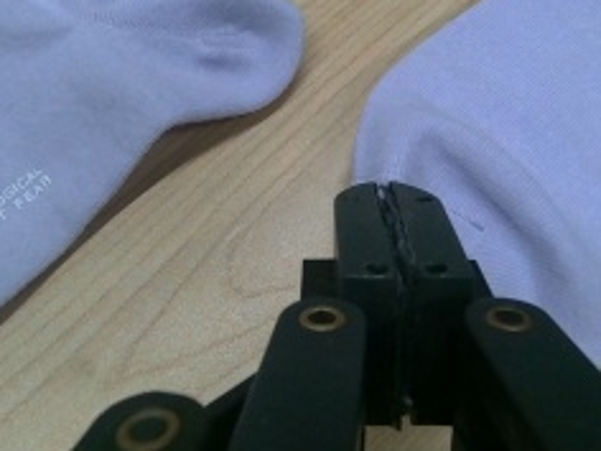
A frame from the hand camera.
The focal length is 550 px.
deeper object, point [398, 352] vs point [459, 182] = Point [459, 182]
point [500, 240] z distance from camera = 11.2 cm
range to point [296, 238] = 13.0 cm
